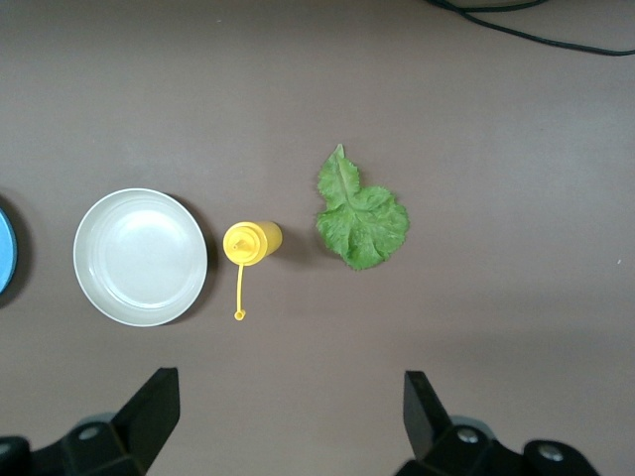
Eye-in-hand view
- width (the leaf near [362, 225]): 0.14 m
